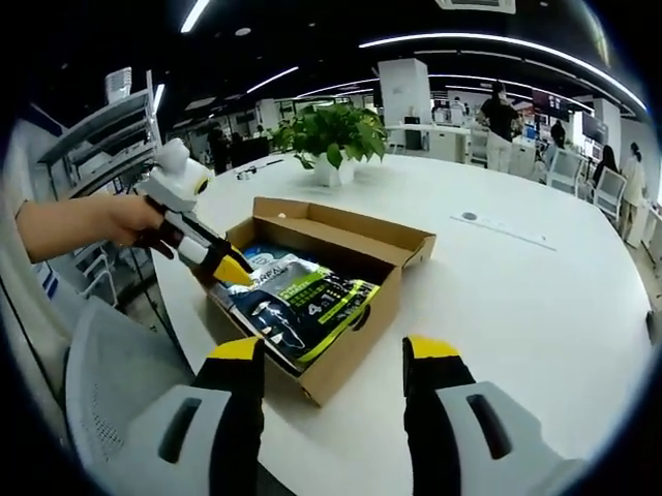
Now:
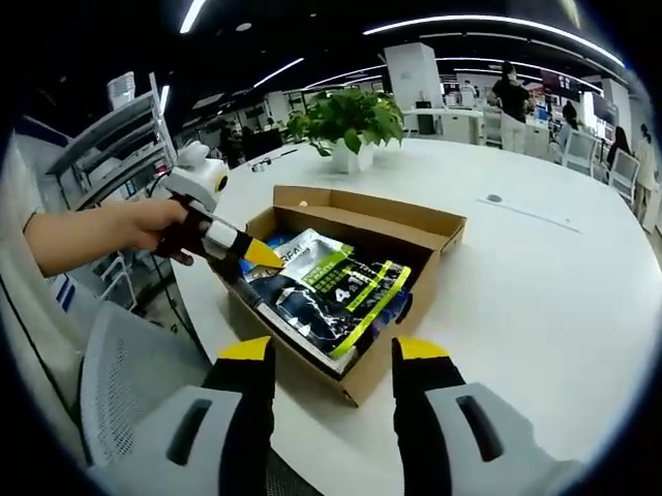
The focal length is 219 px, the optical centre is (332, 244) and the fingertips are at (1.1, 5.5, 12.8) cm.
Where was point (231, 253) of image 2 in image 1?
[208, 258]
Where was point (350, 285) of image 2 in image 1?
[322, 301]
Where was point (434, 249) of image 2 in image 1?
[397, 265]
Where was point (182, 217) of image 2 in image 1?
[157, 223]
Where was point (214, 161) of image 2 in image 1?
[196, 166]
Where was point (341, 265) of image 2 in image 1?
[316, 283]
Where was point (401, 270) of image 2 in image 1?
[372, 289]
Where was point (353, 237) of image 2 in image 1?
[324, 251]
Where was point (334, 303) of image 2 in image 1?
[306, 316]
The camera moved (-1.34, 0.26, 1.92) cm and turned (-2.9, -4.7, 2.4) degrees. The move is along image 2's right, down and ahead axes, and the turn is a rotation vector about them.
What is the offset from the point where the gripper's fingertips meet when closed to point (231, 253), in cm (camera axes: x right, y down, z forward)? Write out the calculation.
Match in image 1: (208, 258)
Lens distortion: too large to triangulate
Estimated depth ≈ 23.0 cm
Right of the camera ≈ -11.5 cm
Down from the camera ≈ 1.1 cm
From the fingertips = (right, down, depth) - fingertips = (-11.5, 1.1, 23.0) - (1.1, 5.5, 12.8) = (-12.6, -4.4, 10.2) cm
Would closing now pinch that exact spot? no
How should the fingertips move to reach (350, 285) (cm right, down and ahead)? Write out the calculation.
Match in image 1: (322, 301)
Lens distortion: small
Without the rotation = (322, 301) rotated by (2.9, 4.7, -2.4) degrees = (342, 289)
Disparity in x = 342 - 350 = -8 px, too small to triangulate
Estimated depth ≈ 21.5 cm
Right of the camera = (x - centre x) · depth / focal length = (350 - 332) · 21.5 / 219 = 1.8 cm
Down from the camera = (y - centre y) · depth / focal length = (285 - 244) · 21.5 / 219 = 4.0 cm
From the fingertips = (right, down, depth) - fingertips = (1.8, 4.0, 21.5) - (1.1, 5.5, 12.8) = (0.7, -1.5, 8.7) cm
Would closing now pinch that exact spot? no
